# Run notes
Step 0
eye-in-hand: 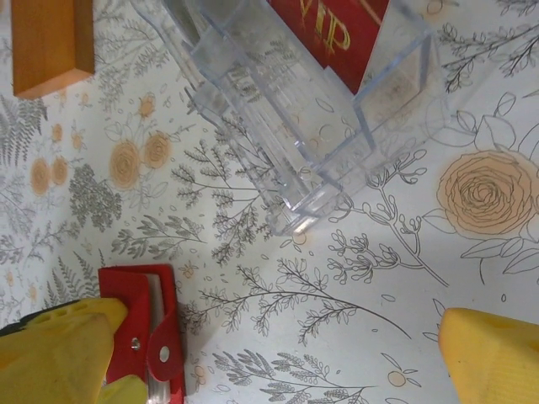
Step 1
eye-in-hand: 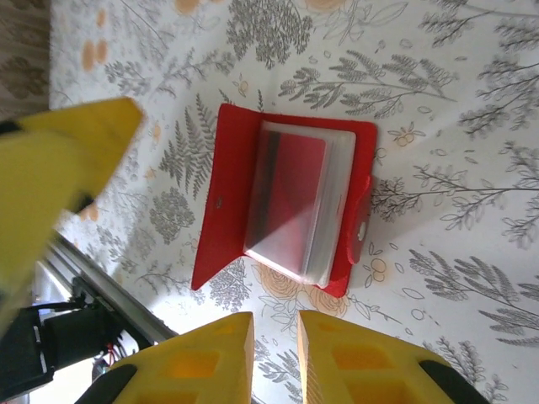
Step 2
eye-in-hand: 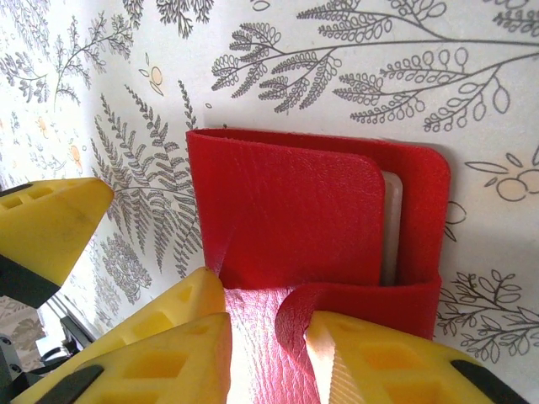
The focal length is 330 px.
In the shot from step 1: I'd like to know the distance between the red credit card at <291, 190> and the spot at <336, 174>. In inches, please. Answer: Just about 1.3 inches.
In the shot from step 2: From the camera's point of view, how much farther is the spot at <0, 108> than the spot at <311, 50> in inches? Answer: by 9.2 inches
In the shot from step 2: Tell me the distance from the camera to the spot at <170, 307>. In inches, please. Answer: 4.0 inches from the camera.
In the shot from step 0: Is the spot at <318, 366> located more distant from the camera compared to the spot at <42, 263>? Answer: Nope
